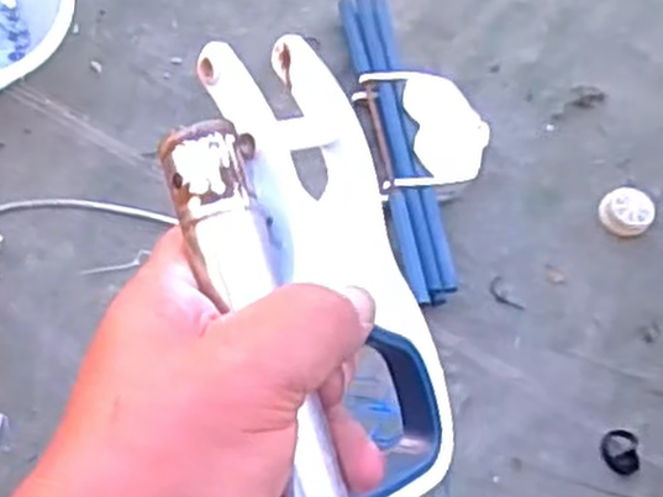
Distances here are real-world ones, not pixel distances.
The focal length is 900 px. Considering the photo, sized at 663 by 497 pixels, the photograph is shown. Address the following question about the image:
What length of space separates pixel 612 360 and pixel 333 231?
73.9 centimetres

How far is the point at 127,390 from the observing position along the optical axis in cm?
22.7

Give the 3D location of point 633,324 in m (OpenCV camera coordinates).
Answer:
(0.288, 0.081, 0.994)

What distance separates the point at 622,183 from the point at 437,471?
2.638 feet

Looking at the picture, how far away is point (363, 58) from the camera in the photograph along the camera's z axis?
1019 mm

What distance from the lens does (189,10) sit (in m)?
1.060

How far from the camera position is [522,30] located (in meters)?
1.155

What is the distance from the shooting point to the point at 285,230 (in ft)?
0.939

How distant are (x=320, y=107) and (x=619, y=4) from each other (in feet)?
3.243

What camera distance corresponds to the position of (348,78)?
102.0 cm

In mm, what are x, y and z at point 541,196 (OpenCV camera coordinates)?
(209, -51, 1044)

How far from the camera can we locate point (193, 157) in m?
0.271

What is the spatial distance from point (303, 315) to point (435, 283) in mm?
667

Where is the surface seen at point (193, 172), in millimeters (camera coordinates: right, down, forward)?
(-42, -23, 269)

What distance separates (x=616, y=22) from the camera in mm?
1197

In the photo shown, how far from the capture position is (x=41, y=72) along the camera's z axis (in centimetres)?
92.0
